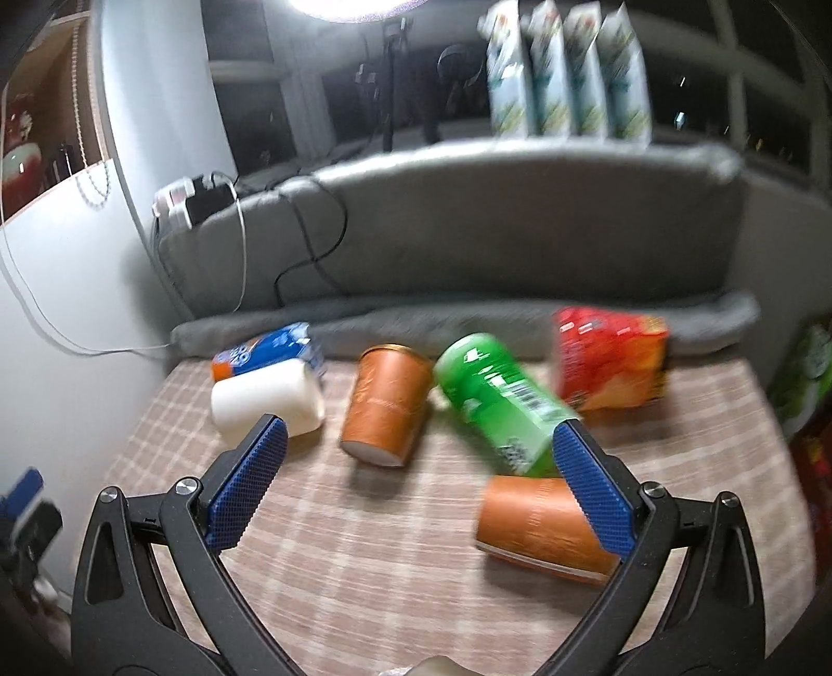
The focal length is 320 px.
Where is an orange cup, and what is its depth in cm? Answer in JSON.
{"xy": [387, 405], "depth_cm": 23.5}
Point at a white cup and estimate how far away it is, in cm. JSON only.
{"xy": [265, 403], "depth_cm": 25.2}
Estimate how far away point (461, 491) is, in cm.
22.1
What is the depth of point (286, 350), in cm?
31.1
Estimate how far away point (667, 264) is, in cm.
27.0
